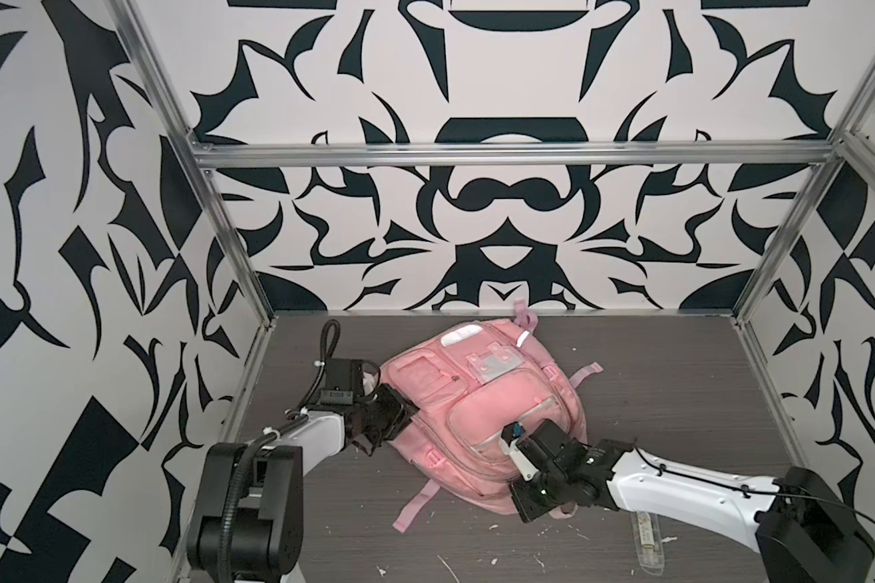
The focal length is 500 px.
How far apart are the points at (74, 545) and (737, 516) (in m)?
0.858
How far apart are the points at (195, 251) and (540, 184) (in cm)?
70.0
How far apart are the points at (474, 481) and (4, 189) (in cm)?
75.0
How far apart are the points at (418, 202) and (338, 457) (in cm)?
60.1
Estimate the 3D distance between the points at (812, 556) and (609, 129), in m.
0.787
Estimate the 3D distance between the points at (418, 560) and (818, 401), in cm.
84.6
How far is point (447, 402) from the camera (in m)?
0.957
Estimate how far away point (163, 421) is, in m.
0.898
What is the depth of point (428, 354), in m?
1.050
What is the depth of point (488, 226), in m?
1.097
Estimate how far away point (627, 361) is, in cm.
119.9
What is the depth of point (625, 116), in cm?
92.2
